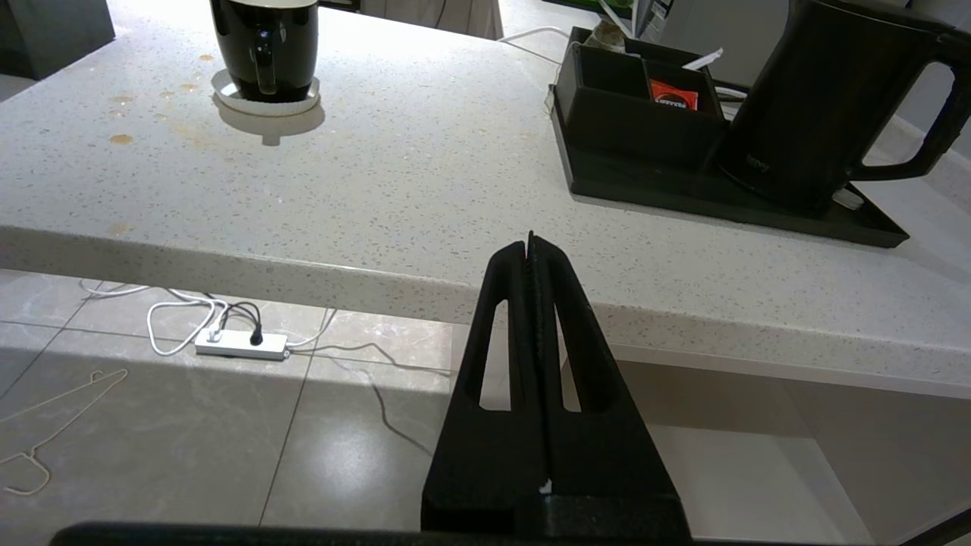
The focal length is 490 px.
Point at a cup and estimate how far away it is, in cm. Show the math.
Location: (264, 27)
Edge pixels: (221, 51), (316, 51)
Size in the image = 316 - 221 = 95 px
Real size: about 8.2 cm
Depth = focal length * real size / size in the image = 490 * 8.2 / 95 = 42.3 cm
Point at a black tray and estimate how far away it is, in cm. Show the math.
Location: (611, 177)
Edge pixels: (557, 137), (887, 247)
Size in the image = sqrt((887 - 557)^2 + (247 - 137)^2) = 348 px
Real size: about 35.8 cm
Depth = focal length * real size / size in the image = 490 * 35.8 / 348 = 50.4 cm
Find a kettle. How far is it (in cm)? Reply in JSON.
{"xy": [858, 46], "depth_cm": 43.0}
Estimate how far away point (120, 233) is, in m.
0.313
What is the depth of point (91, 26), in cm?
48.3
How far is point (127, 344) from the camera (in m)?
1.272
